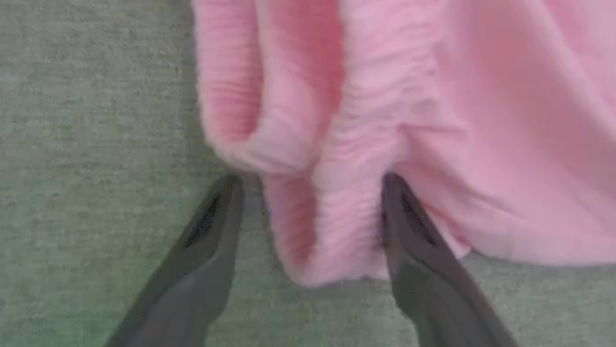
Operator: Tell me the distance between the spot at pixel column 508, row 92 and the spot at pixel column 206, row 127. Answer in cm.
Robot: 7.9 centimeters
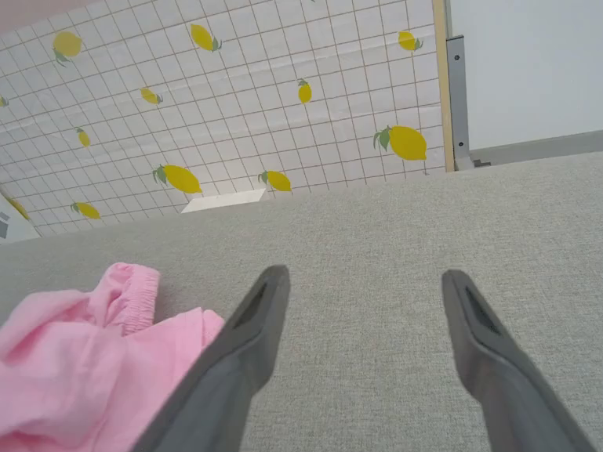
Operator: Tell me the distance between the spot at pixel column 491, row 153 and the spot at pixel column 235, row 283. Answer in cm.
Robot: 92.7 centimeters
